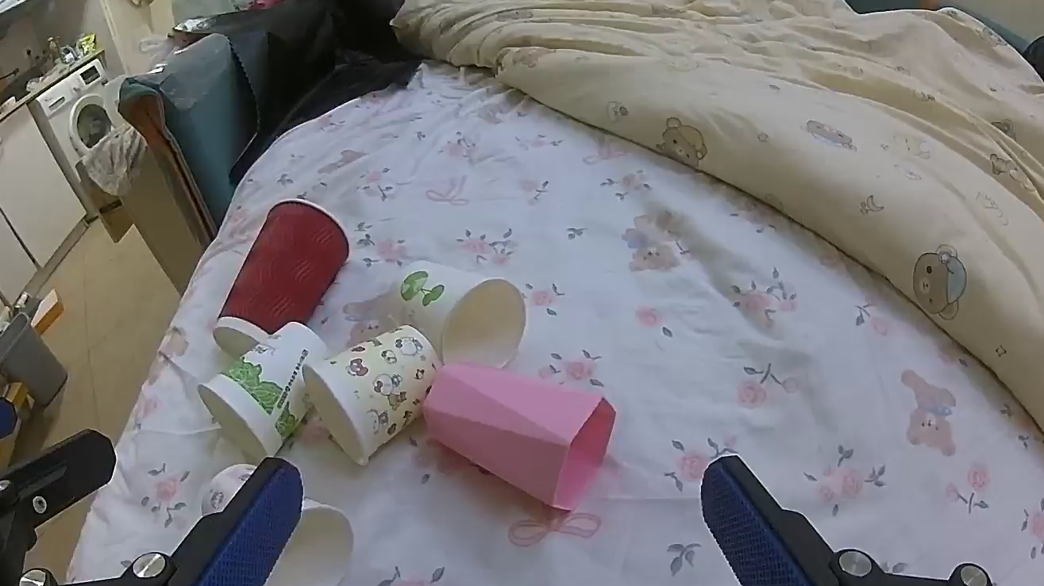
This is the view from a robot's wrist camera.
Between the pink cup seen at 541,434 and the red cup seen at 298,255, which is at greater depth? The red cup
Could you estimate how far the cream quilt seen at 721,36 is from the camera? Approx. 24.5 inches
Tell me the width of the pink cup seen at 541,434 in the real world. Approx. 2.2 inches
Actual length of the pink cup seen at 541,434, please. Approx. 4.2 inches
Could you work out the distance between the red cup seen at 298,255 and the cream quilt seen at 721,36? Approx. 27.5 inches
